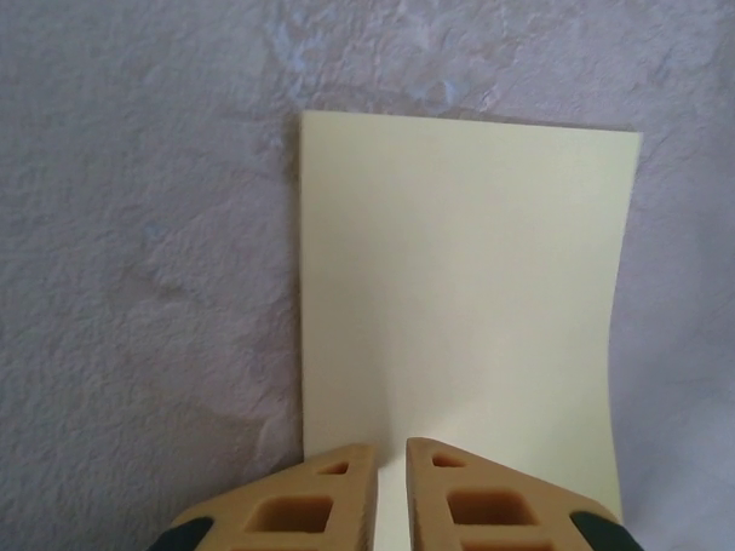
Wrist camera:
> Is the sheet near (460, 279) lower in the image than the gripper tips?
nope
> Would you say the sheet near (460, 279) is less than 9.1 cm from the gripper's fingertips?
yep
